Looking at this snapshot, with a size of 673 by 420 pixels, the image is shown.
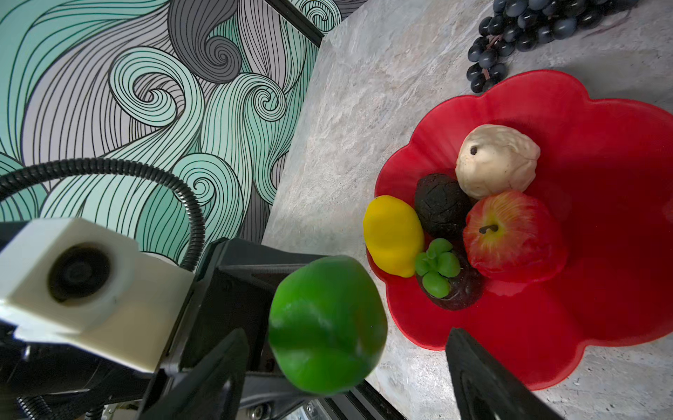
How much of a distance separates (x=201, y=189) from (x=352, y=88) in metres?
0.463

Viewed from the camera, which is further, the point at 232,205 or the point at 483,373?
the point at 232,205

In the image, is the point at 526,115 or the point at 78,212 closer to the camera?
the point at 526,115

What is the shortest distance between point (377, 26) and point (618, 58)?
44.4cm

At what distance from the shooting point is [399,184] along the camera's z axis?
318 mm

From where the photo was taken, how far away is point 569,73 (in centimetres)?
23.6

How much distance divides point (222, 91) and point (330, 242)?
1.650 feet

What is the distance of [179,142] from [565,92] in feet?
2.346

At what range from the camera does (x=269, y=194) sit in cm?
74.5

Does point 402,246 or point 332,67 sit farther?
point 332,67

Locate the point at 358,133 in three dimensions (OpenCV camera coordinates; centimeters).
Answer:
(3.1, -13.9, 47.5)

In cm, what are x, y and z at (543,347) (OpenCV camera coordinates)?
(14.3, 9.3, 16.8)

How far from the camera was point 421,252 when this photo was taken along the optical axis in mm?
251

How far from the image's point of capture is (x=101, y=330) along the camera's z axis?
0.100 meters

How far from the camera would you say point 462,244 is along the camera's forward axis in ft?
0.766

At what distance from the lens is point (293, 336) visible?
0.271 feet

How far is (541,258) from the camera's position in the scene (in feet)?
0.555
